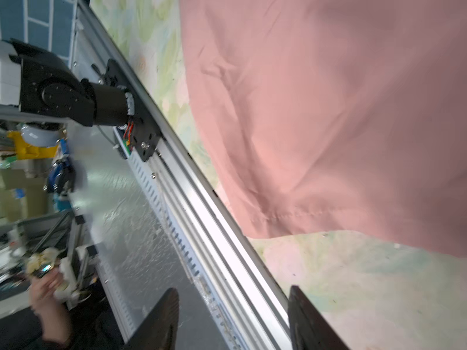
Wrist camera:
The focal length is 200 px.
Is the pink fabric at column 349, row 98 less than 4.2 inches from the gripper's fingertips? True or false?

False.

